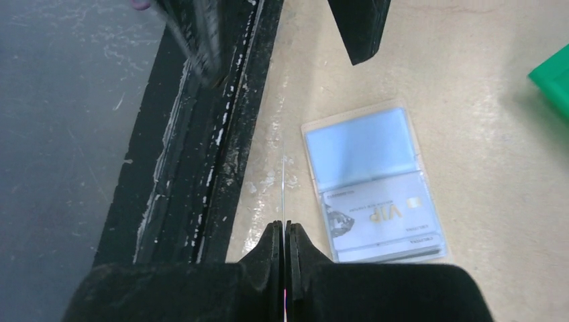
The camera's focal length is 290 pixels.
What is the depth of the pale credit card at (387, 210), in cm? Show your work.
Real size ≈ 9.1 cm
Edge pixels: (328, 224), (431, 200)
Apparent size = √((431 − 328)² + (224 − 200)²) = 106 px
Distance from the camera = focal length × real size ÷ apparent size = 290 × 9.1 ÷ 106 = 24.9 cm
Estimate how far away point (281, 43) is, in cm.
32.9
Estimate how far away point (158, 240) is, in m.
0.31
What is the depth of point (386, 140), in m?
0.27
